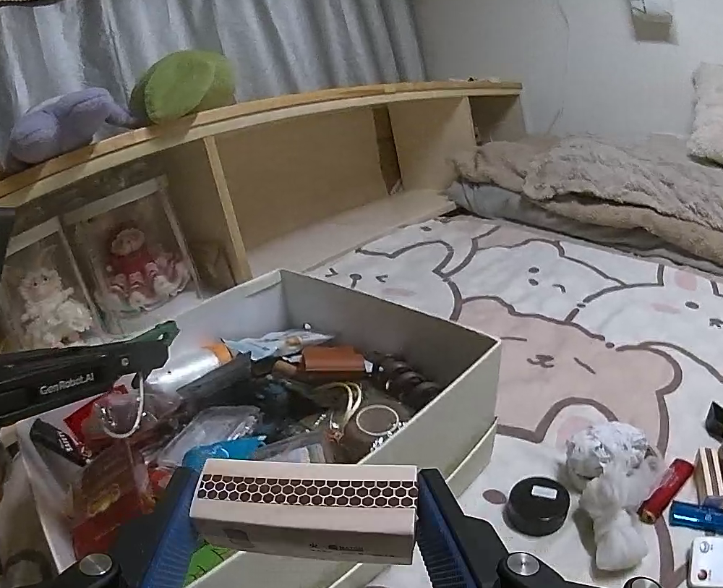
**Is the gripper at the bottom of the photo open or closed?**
It is partly open, with its jaws closed around a small box.

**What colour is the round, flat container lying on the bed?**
black

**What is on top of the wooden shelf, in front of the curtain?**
a purple plush and a green plush

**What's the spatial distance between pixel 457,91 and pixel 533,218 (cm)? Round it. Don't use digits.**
Thirty-six centimetres

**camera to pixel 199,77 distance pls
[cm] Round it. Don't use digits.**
Fifty-one centimetres

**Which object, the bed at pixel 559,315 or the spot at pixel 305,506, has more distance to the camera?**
The bed

